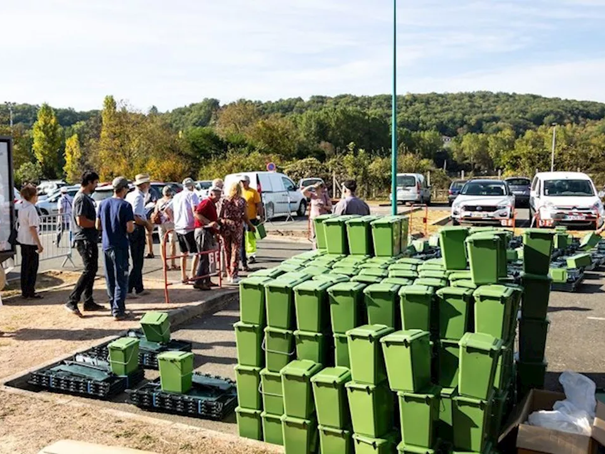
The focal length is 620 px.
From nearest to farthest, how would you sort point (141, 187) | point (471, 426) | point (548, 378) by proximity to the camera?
point (471, 426)
point (548, 378)
point (141, 187)

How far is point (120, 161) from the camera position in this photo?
4777cm

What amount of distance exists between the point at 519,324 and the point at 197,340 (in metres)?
4.16

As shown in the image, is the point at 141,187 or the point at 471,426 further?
the point at 141,187

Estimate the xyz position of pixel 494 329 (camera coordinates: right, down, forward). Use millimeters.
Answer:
(1436, 766, 4745)

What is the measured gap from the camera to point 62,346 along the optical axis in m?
7.62

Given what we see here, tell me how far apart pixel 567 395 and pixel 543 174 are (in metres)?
18.0

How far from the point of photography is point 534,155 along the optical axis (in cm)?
4826

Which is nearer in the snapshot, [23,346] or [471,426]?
[471,426]

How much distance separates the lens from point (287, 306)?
16.8 ft

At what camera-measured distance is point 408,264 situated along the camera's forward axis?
5985mm

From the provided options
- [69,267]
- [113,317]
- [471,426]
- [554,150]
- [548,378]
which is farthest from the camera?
[554,150]

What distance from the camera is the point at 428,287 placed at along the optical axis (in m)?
4.96

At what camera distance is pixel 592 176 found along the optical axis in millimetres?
47612

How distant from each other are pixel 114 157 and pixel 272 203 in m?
27.8

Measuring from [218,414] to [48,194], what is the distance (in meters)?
26.7

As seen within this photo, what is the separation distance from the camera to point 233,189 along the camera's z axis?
11.2 m

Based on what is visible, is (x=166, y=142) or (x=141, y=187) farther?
(x=166, y=142)

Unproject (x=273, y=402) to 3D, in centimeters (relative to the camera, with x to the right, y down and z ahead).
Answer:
(-23, 142, 503)

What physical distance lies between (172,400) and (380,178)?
34181 mm

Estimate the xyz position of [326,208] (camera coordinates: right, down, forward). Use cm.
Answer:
(52, -39, 1349)

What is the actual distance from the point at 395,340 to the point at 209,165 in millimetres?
42989

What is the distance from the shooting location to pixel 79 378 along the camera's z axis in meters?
6.25
